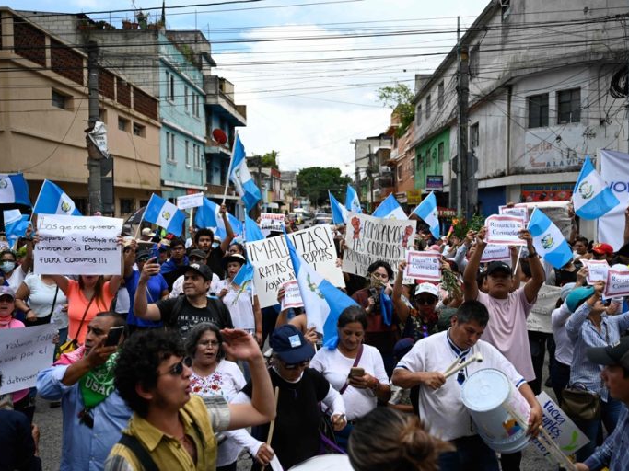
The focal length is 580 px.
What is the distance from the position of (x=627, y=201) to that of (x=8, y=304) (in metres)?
8.20

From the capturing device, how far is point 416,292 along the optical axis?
560 centimetres

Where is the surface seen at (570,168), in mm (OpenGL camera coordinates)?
(9163, 2389, -20617)

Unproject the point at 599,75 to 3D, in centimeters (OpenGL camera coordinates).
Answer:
(981, 551, -1984)

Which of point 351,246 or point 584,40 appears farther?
point 584,40

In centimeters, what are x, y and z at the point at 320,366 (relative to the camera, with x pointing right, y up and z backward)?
(4, -95, -421)

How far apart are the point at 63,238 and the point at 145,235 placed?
21.2 ft

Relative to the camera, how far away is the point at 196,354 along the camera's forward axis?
3.80 meters

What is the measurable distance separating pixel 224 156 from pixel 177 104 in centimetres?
1075

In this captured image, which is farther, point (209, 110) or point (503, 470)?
point (209, 110)

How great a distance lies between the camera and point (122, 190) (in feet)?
80.3

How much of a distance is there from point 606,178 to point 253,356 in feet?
25.9

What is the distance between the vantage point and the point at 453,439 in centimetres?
363

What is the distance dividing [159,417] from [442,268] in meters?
4.26

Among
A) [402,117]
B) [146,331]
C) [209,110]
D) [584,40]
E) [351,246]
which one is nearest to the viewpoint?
[146,331]

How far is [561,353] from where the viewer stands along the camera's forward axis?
5113mm

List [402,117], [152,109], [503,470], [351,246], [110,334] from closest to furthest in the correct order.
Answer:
[110,334] < [503,470] < [351,246] < [152,109] < [402,117]

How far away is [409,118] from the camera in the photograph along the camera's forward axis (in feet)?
164

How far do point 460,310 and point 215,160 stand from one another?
39188mm

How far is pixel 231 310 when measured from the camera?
6557mm

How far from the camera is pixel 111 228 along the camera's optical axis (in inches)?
218

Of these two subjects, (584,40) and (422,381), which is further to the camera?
(584,40)

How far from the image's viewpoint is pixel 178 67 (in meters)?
30.8
